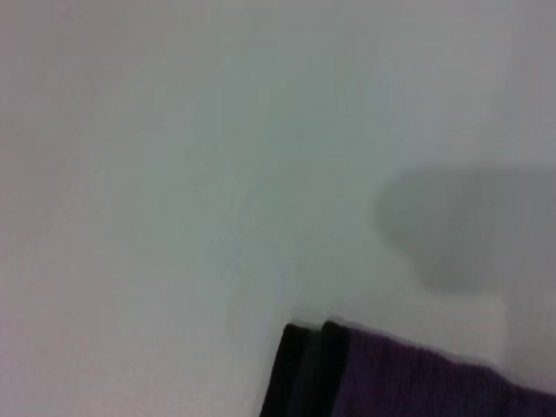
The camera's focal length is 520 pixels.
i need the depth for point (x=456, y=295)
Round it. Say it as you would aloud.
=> nine inches
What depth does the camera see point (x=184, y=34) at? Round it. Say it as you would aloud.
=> ten inches
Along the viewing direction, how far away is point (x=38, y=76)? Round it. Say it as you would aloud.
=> ten inches
